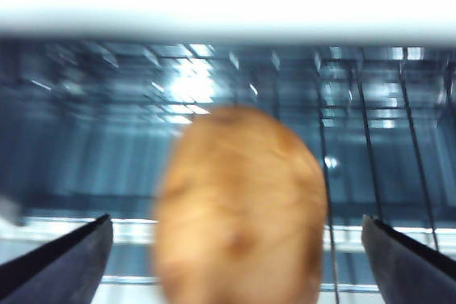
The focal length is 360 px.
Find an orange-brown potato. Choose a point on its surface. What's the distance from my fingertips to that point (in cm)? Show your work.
Where the fingertips would meet: at (244, 224), depth: about 13.4 cm
Orange-brown potato: at (241, 213), depth: about 11.1 cm
Forward = object depth - fingertip depth = 11.1 - 13.4 = -2.3 cm
Right of the fingertips: about -0.1 cm
Down from the fingertips: about -0.8 cm
Straight-line distance = sqrt(forward^2 + right^2 + down^2) = sqrt((-2.3)^2 + (-0.1)^2 + (-0.8)^2) = 2.4 cm
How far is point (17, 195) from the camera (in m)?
0.195
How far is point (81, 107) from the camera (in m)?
0.242
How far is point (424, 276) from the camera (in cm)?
7.9
